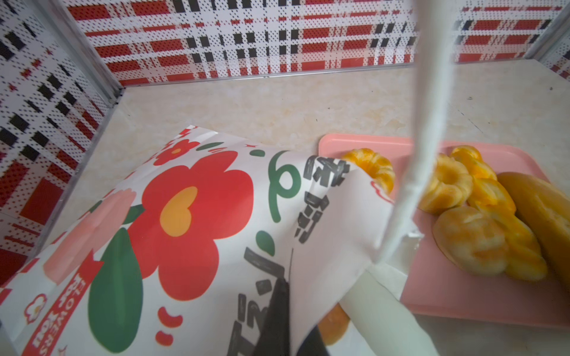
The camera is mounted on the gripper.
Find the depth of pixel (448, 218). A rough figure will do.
Looks like 0.27 m.
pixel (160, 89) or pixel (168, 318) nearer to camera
pixel (168, 318)
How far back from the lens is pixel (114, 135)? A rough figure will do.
Close to 0.39 m.
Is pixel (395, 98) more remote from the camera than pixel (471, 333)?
yes
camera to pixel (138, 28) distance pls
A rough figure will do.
I'd say 0.43 m.
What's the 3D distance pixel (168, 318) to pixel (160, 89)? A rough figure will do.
They're about 0.52 m apart.
